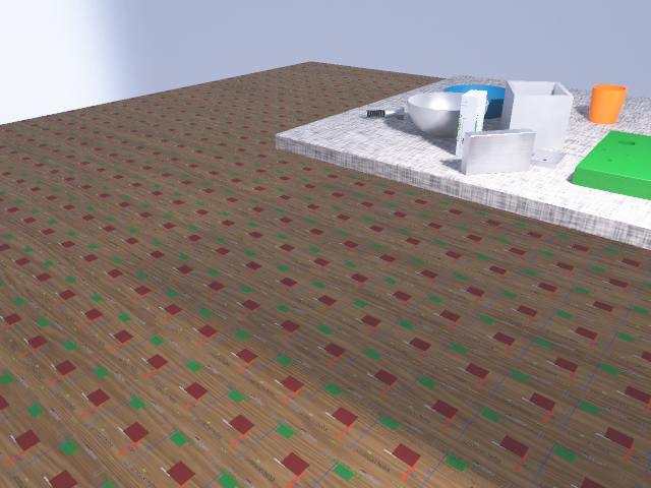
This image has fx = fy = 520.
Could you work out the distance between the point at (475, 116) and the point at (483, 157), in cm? about 8 centimetres
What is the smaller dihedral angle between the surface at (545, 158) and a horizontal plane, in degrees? about 2°
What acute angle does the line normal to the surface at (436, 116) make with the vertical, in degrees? about 78°
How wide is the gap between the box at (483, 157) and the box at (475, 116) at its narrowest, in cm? about 5 centimetres
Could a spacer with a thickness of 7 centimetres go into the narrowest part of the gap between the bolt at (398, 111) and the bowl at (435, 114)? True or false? false
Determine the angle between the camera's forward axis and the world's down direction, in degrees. about 62°
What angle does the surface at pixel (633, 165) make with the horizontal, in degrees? about 0°
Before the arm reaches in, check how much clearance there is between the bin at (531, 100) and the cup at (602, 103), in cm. about 11 centimetres
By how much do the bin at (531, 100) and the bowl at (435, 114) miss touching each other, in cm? about 3 centimetres
